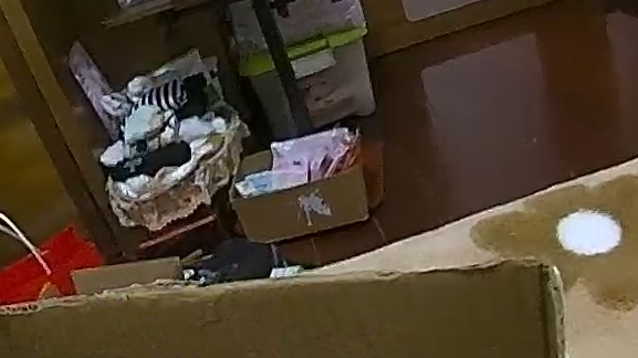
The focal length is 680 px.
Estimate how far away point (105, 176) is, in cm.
130.3
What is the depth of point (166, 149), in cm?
121.8
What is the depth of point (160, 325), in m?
0.232
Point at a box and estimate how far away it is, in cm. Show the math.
Pixel: (321, 206)
Edge pixels: (231, 197), (367, 197)
Apparent size = 367 - 231 = 136 px
Actual size ~ 23.6 cm
Distance from the camera = focal length * actual size / apparent size = 680 * 23.6 / 136 = 118.0 cm
